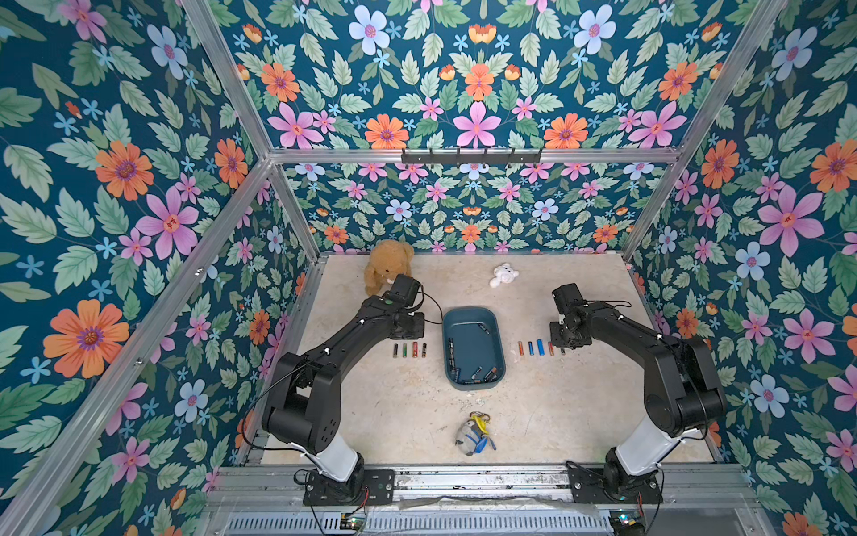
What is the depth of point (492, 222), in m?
1.163
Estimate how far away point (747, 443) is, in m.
0.767
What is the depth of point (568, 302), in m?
0.773
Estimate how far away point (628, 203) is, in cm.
109.8
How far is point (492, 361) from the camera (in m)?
0.950
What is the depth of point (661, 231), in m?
1.077
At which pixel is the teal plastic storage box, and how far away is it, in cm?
(474, 349), 97.5 cm
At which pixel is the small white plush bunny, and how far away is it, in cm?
(503, 273), 111.9 cm
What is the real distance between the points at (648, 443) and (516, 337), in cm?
47.2
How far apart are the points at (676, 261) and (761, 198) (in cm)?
29.9
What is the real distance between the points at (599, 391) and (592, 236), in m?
0.577
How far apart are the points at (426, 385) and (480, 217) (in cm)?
59.3
